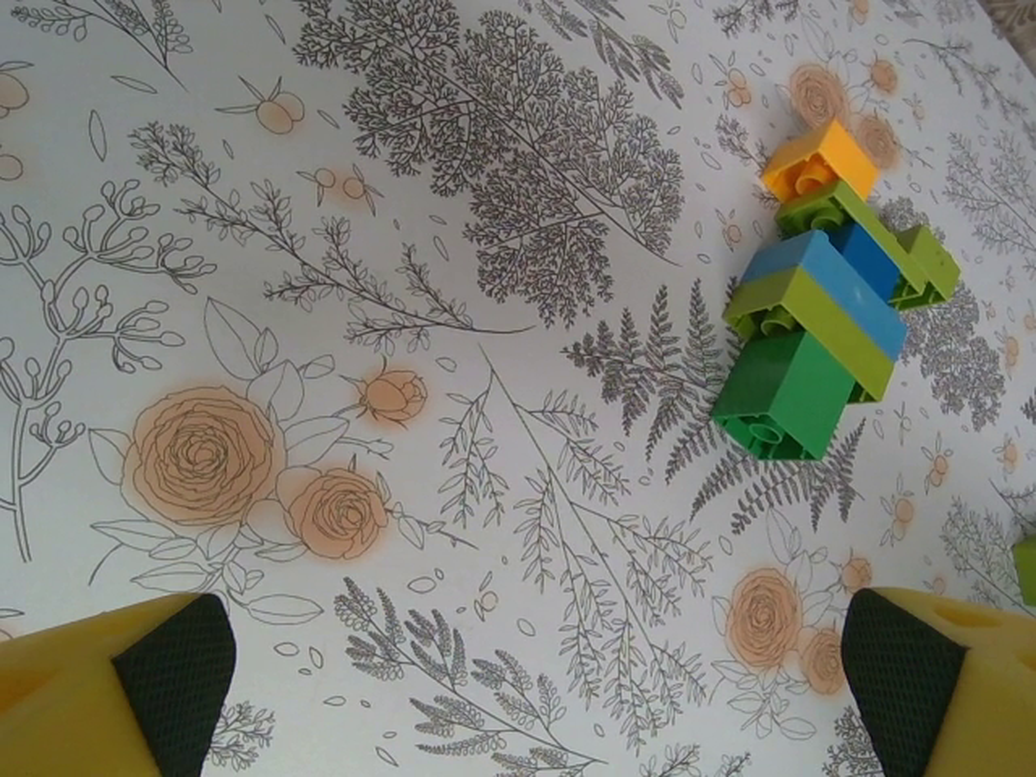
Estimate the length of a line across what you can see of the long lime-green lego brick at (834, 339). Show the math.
True size ≈ 6.9 cm
Opposite edges: (740, 285), (890, 372)
Apparent size = √((890 - 740)² + (372 - 285)²) = 173 px
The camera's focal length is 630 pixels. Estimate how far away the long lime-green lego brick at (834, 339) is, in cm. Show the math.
Depth = focal length · true size / apparent size = 630 · 6.9 / 173 = 25.1 cm
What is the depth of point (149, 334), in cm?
17.3
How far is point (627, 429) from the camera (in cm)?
23.5
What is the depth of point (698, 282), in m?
0.26
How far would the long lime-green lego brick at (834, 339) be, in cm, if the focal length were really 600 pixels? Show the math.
Depth = focal length · true size / apparent size = 600 · 6.9 / 173 = 23.9 cm
